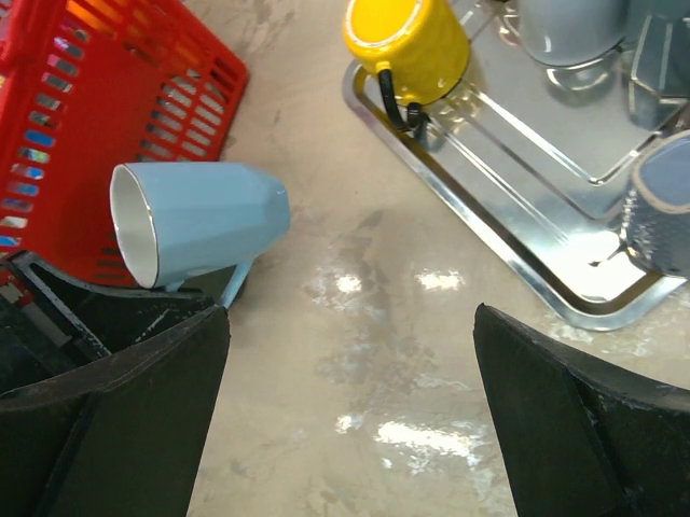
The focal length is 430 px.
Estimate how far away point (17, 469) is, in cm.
5.9
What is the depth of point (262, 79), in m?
0.52
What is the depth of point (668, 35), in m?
0.25
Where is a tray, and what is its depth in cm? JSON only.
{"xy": [528, 150], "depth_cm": 34.4}
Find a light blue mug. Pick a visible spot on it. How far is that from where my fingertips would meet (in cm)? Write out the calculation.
Where the fingertips would meet: pixel (349, 316), depth ≈ 14.9 cm
Light blue mug: pixel (190, 220), depth ≈ 26.1 cm
Forward = object depth - fingertip depth = 26.1 - 14.9 = 11.2 cm
Right of the fingertips ≈ -9.9 cm
Down from the fingertips ≈ -4.6 cm
Distance = √(forward² + right² + down²) = √(11.2² + (-9.9)² + (-4.6)²) = 15.6 cm
